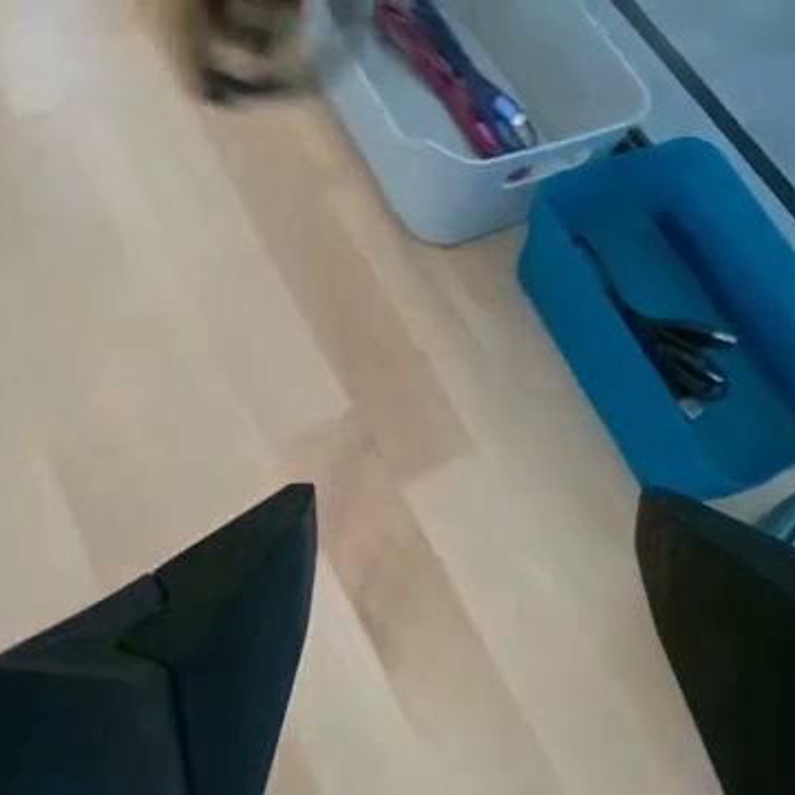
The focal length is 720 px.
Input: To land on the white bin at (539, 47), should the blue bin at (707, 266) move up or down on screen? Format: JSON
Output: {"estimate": "up"}
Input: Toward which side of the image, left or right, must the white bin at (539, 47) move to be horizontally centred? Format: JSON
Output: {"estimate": "left"}
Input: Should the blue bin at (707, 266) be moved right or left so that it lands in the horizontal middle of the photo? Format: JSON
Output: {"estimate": "left"}
